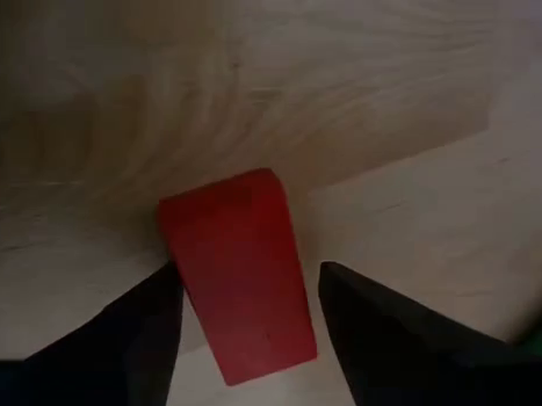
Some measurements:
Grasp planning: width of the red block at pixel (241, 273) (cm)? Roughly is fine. 3
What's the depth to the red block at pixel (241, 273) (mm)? 92
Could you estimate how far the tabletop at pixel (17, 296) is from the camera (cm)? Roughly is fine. 10
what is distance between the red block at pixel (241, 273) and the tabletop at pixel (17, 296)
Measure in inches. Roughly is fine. 2
